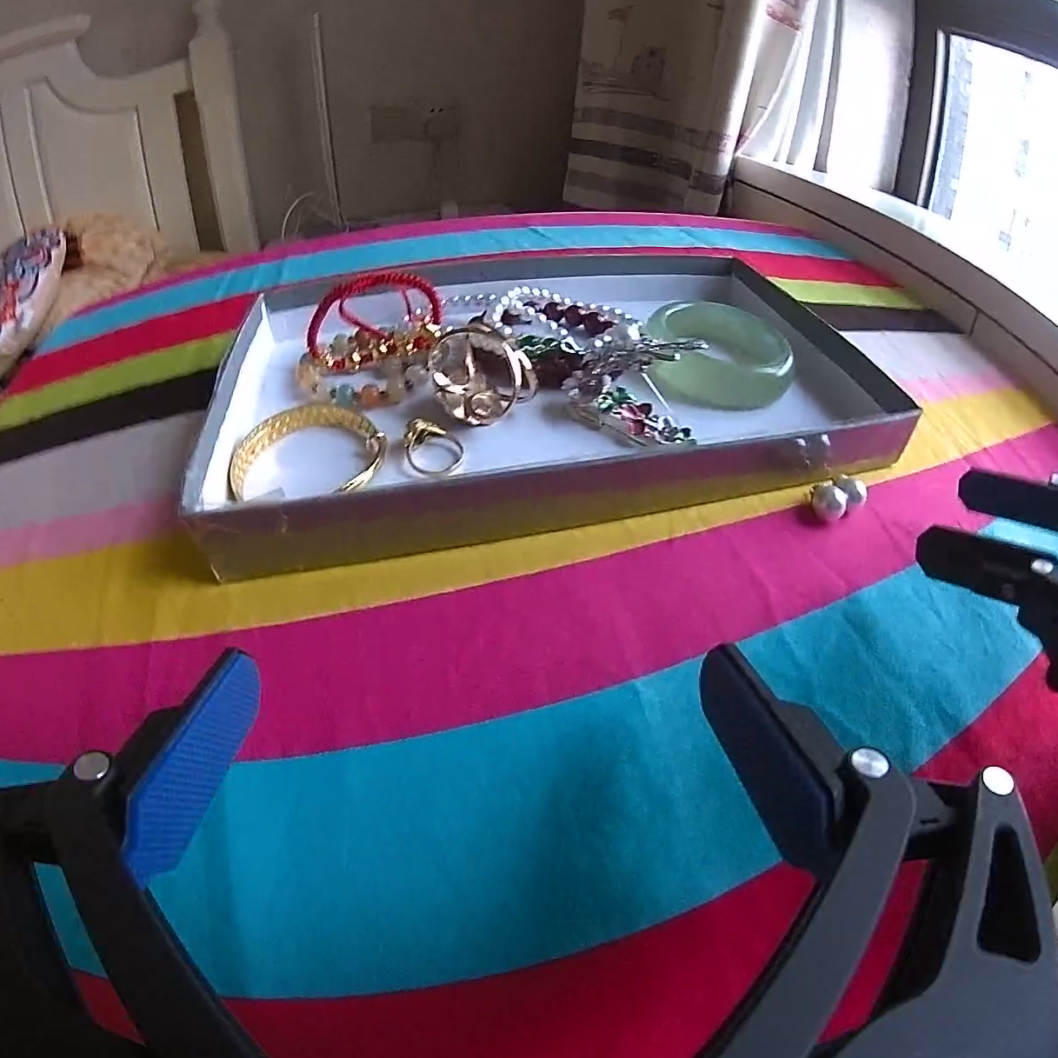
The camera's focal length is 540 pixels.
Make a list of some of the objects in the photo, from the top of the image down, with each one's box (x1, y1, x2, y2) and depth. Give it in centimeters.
1. silver jewelry tray: [180, 254, 921, 581]; 15.3 cm
2. red cord bracelet: [306, 271, 442, 369]; 23.4 cm
3. white pearl bracelet: [488, 286, 642, 350]; 26.4 cm
4. green jade bangle: [644, 301, 794, 410]; 21.1 cm
5. gold bangle: [229, 403, 388, 501]; 21.0 cm
6. gold ring: [403, 418, 464, 478]; 20.1 cm
7. pearl earring: [809, 481, 849, 523]; 17.0 cm

